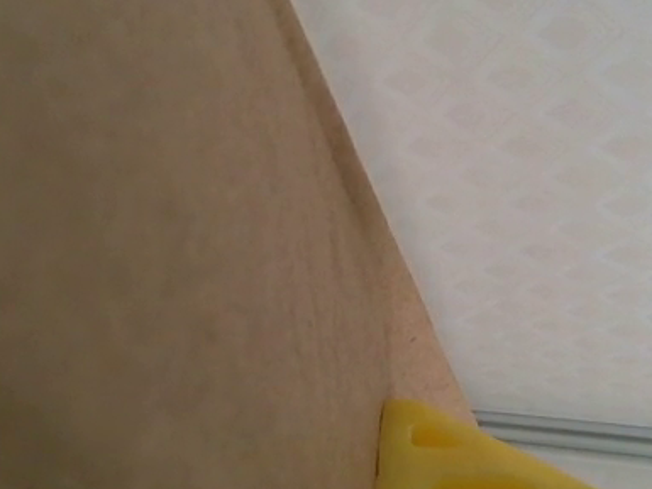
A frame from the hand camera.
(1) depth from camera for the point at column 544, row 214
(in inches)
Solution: 20.3 in.
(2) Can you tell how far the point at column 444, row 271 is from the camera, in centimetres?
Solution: 62.8 cm.
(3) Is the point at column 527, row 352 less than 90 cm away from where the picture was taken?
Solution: Yes.
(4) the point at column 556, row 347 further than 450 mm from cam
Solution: Yes.
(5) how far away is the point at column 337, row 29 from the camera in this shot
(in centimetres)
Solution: 42.8 cm.
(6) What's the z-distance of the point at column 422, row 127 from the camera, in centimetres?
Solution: 47.8 cm.
